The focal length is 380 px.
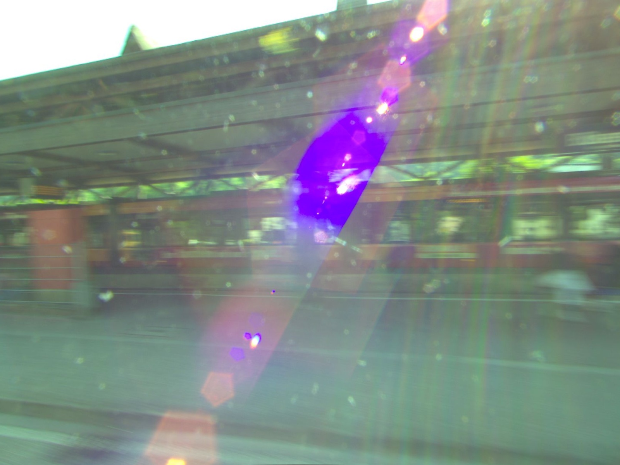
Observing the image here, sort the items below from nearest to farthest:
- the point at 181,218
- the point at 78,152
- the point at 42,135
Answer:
the point at 42,135
the point at 78,152
the point at 181,218

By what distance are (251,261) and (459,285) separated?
8.17m

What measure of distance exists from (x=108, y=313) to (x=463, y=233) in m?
11.6

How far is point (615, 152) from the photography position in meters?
5.79

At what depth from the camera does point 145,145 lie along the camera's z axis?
6795 mm

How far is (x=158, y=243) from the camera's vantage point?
17.0 meters

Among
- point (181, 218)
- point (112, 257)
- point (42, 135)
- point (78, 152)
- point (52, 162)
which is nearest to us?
point (42, 135)

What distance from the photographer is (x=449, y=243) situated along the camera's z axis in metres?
13.9

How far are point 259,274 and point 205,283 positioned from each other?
217cm

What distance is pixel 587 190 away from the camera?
42.5 feet

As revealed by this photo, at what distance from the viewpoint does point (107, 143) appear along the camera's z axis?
673 centimetres

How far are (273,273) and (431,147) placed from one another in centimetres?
723

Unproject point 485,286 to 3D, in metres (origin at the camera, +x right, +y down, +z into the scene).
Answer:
(5.31, 1.59, 11.71)

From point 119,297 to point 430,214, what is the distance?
10.6 meters

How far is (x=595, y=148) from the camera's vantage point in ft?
19.3

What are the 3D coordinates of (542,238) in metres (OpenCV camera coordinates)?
(9.08, 0.24, 15.18)

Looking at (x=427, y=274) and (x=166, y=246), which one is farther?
(x=166, y=246)

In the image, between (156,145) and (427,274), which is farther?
(427,274)

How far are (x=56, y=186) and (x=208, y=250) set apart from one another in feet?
23.0

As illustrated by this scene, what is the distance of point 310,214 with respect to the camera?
7.18 meters

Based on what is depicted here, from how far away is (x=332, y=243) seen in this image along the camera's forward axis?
1492 centimetres

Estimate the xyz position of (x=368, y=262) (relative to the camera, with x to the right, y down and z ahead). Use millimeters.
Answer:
(2238, 1103, 14689)

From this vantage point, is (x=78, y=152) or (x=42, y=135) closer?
(x=42, y=135)
